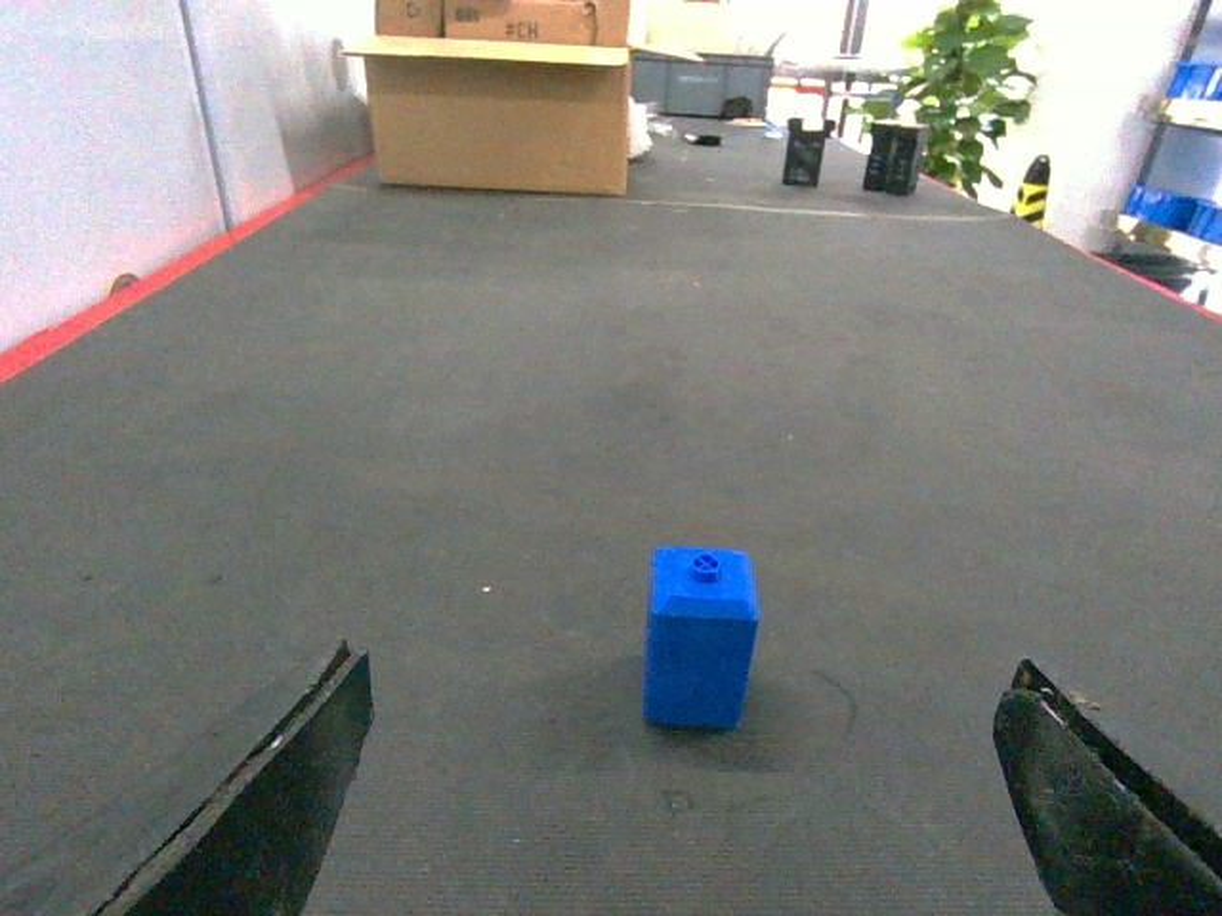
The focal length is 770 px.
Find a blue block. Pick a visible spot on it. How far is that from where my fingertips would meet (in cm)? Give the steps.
Where the fingertips would meet: pixel (695, 650), depth ≈ 10.0 cm
Blue block: pixel (701, 624), depth ≈ 31.7 cm
Ahead = object depth - fingertip depth = 31.7 - 10.0 = 21.7 cm
Right of the fingertips ≈ 2.1 cm
Down from the fingertips ≈ 3.9 cm
Total distance = √(ahead² + right² + down²) = √(21.7² + 2.1² + 3.9²) = 22.1 cm
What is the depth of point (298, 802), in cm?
7.9
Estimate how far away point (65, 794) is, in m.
0.308
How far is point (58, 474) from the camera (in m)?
0.519
